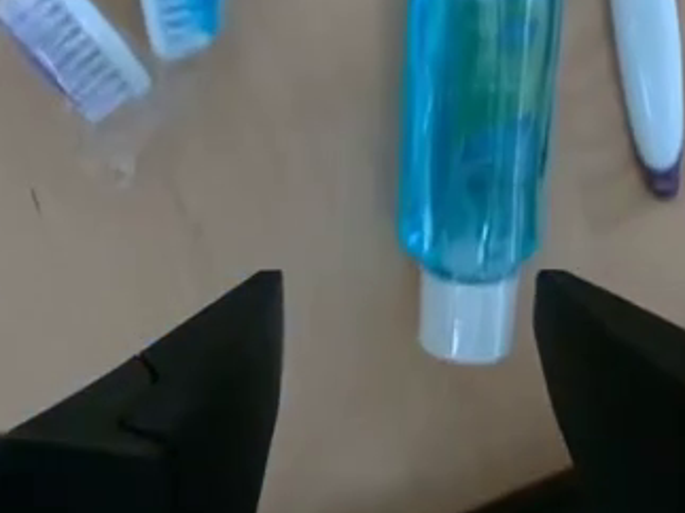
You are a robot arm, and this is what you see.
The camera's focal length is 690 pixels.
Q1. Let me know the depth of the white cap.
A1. About 15.8cm from the camera.

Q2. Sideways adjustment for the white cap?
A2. Around 1.8cm right.

